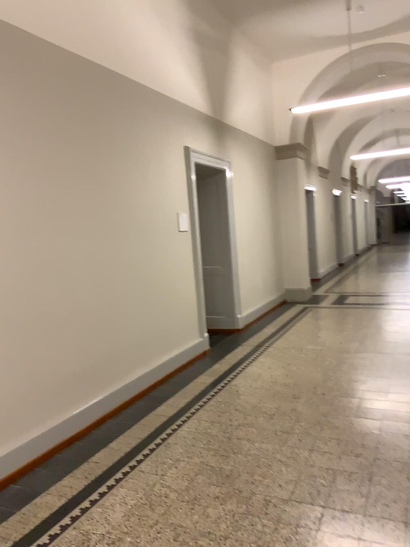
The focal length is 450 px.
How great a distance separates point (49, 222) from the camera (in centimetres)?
338

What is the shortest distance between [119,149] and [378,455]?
327cm

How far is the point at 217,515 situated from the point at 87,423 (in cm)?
155

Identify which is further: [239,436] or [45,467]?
[239,436]

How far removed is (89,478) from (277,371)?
2296mm

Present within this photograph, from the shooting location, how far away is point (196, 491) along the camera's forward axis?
2.63 m

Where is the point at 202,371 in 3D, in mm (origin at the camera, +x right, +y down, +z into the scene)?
(-12, 1103, 4797)

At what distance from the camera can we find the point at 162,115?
500cm

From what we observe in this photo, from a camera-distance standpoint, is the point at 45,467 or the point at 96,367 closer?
the point at 45,467

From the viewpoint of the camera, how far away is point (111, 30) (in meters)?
4.20

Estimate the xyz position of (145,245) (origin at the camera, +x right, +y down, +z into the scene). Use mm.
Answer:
(-594, -220, 4578)

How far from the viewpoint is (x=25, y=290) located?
3152mm

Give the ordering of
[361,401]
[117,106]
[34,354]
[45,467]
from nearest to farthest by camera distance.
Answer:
[45,467] < [34,354] < [361,401] < [117,106]

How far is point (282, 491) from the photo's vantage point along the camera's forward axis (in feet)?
8.43

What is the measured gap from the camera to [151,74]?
484 cm

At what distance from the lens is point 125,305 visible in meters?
4.26

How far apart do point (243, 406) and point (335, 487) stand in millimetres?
1289

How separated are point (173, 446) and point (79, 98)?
2824mm

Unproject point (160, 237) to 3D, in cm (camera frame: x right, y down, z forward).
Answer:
(-47, -32, 484)

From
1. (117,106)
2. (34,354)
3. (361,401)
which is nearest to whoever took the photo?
(34,354)

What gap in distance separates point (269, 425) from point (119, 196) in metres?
2.38

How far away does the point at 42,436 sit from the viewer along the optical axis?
3.19m

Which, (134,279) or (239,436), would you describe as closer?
(239,436)
